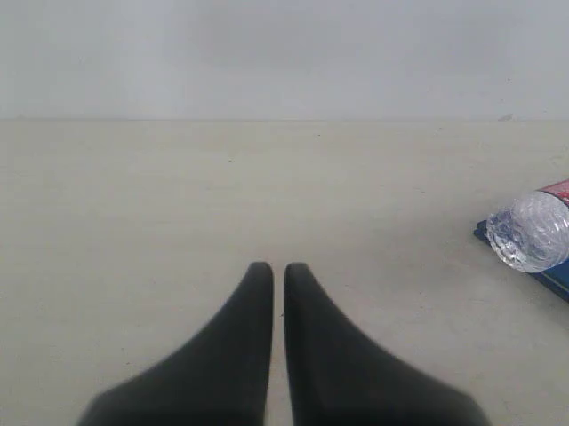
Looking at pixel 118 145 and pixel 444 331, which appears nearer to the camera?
pixel 444 331

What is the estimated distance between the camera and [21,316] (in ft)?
1.15

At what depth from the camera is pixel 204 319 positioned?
348 mm

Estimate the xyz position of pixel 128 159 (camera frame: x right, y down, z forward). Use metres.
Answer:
(-0.201, -0.045, 0.572)

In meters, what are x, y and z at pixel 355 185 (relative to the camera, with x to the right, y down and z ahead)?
(0.087, -0.010, 0.523)

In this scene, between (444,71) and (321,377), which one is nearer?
(321,377)

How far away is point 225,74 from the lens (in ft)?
2.10

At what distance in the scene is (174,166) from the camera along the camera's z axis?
21.96 inches

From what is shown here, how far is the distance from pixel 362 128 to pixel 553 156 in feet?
0.84

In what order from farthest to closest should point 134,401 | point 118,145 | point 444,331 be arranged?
point 118,145 > point 444,331 > point 134,401

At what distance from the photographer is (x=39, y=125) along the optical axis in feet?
2.16

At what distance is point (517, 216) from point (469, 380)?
0.398 ft

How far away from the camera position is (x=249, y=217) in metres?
0.47

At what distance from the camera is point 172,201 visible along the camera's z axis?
0.49 metres

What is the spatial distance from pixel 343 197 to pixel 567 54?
16.38 inches

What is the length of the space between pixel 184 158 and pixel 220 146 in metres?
0.06

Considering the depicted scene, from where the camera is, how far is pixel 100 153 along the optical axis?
58.4 cm

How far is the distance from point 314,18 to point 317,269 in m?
0.37

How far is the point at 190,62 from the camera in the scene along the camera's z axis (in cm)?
63.0

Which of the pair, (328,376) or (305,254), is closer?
(328,376)

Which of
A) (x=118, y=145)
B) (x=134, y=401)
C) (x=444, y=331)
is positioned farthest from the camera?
(x=118, y=145)

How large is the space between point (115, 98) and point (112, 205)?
24.5 cm

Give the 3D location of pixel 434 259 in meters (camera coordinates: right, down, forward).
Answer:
(0.142, 0.062, 0.411)
